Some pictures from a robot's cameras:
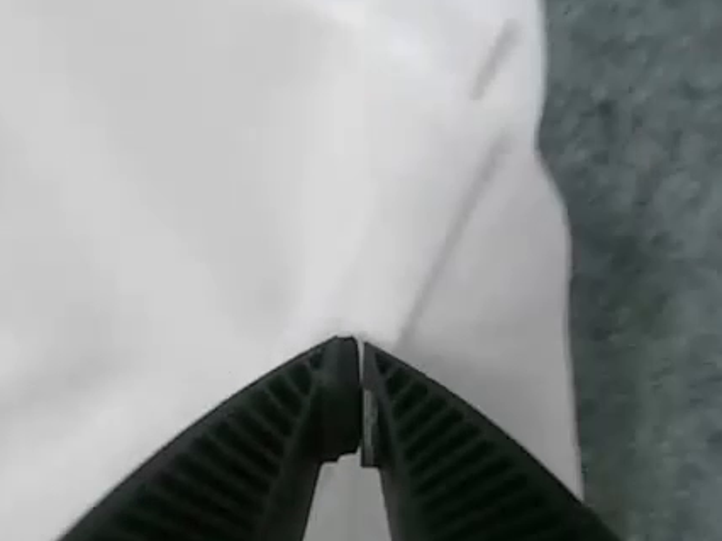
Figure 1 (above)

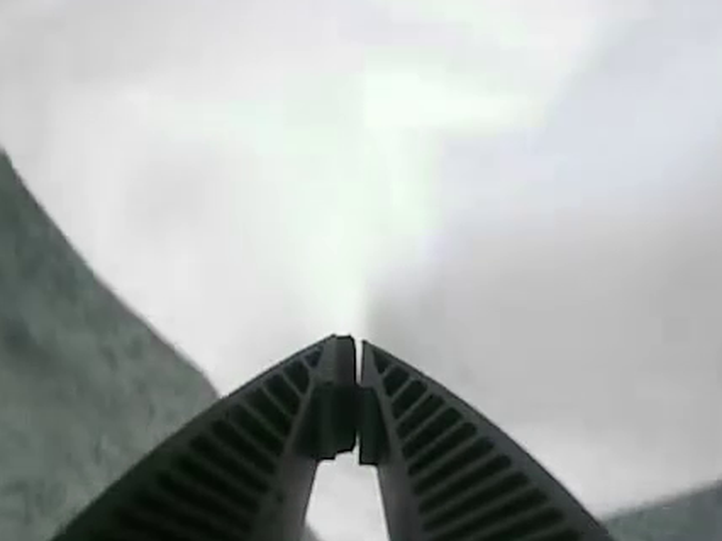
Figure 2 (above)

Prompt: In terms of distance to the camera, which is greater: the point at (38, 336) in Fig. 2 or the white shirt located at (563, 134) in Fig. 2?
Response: The point at (38, 336) in Fig. 2

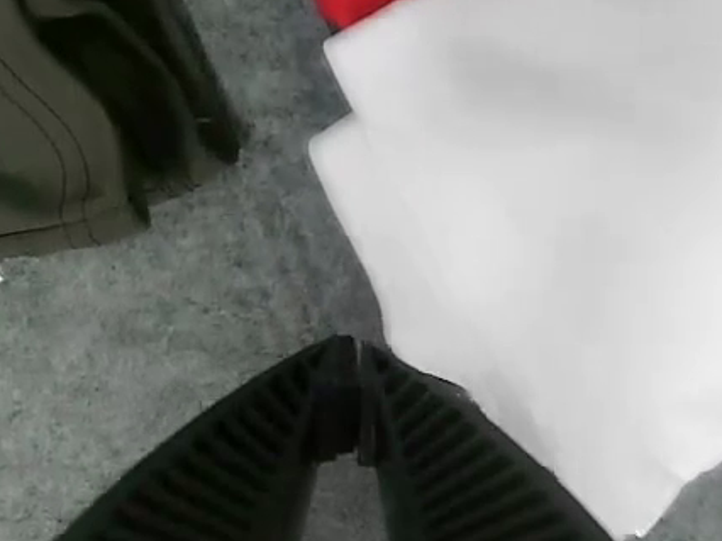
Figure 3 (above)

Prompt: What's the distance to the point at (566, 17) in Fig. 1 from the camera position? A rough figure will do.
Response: Approximately 14cm

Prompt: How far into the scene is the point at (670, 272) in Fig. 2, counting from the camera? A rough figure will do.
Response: Approximately 16cm

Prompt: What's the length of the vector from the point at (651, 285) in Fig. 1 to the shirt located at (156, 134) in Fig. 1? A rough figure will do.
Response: Approximately 11cm

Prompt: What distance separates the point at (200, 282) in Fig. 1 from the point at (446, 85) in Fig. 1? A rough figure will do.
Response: Approximately 6cm

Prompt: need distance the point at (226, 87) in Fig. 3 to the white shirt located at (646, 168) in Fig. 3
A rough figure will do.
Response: Approximately 12cm

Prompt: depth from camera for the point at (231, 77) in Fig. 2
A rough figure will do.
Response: Approximately 15cm

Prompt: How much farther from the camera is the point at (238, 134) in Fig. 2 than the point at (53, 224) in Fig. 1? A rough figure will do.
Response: 2cm

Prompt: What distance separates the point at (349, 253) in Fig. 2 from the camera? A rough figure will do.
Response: Approximately 16cm

